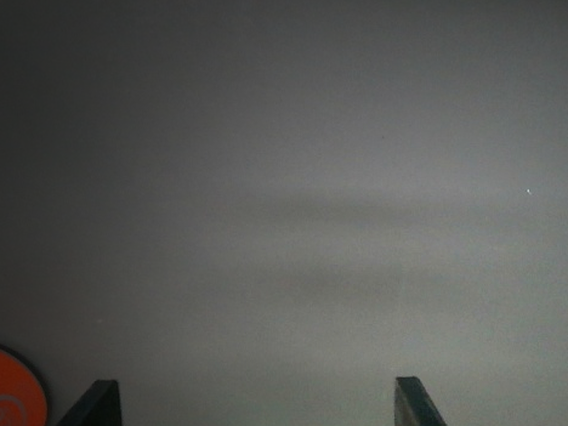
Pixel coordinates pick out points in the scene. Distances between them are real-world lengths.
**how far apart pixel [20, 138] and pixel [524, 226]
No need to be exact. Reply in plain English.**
That's roughly 60 centimeters.

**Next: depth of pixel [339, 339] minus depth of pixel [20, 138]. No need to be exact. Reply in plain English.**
Estimated 8 centimeters.

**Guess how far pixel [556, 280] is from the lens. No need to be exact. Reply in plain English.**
The camera is 59 centimeters from pixel [556, 280].

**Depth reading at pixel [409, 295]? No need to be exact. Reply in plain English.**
It's about 59 centimeters away.

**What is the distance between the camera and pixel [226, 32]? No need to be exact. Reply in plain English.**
50 centimeters from the camera.

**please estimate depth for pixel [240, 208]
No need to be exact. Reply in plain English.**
55 centimeters, roughly.

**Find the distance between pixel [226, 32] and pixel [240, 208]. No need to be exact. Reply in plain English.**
It comes to 19 centimeters.

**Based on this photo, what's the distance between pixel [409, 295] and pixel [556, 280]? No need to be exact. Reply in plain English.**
That's roughly 19 centimeters.

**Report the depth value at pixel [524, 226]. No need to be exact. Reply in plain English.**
Pixel [524, 226] sits about 57 centimeters away.

